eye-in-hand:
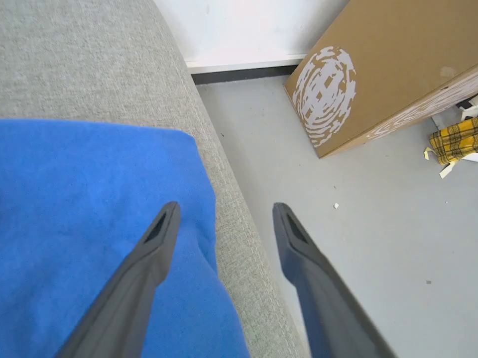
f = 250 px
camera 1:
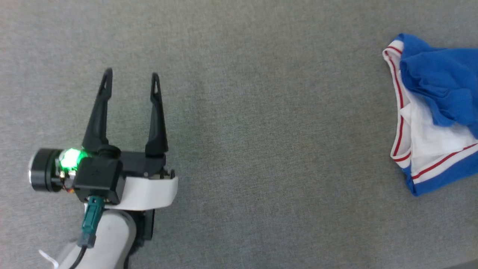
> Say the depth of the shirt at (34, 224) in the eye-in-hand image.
About 121 mm.
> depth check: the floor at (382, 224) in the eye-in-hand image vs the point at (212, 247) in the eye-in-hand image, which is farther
The floor at (382, 224) in the eye-in-hand image.
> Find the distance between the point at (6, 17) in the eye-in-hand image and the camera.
About 152 mm.
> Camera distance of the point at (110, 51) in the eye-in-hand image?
About 177 mm.
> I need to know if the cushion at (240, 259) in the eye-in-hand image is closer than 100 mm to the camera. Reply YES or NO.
NO.
